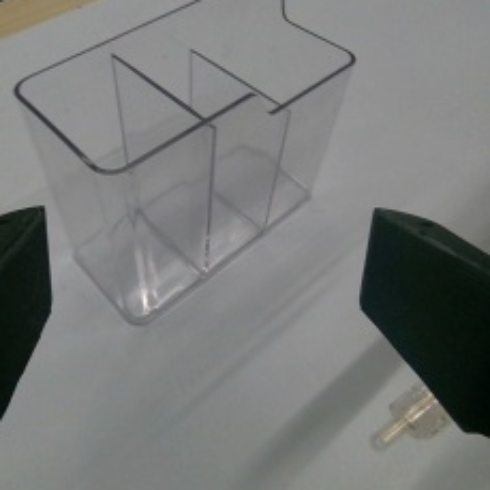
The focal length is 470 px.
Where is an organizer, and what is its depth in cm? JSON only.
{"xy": [202, 86], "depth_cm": 21.6}
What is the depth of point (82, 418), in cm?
19.5
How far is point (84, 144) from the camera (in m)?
0.199
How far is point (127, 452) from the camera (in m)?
0.187
